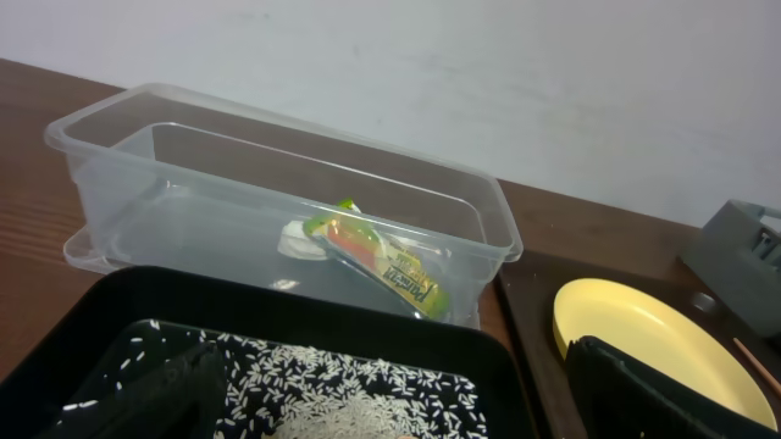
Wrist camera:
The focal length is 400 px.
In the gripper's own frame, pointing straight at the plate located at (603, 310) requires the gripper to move down.
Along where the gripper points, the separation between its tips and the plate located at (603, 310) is 25.2 centimetres.
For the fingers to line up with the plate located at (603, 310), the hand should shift 21.6 centimetres to the right.
